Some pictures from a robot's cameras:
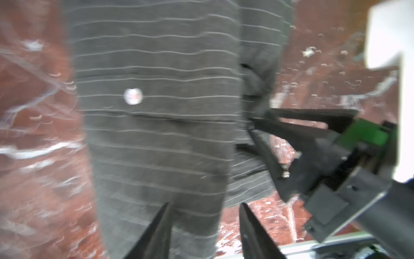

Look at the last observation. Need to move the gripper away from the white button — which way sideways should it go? right
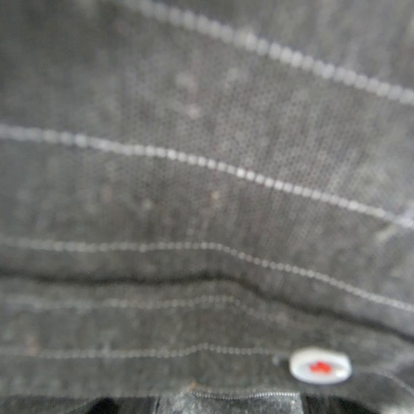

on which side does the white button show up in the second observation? right
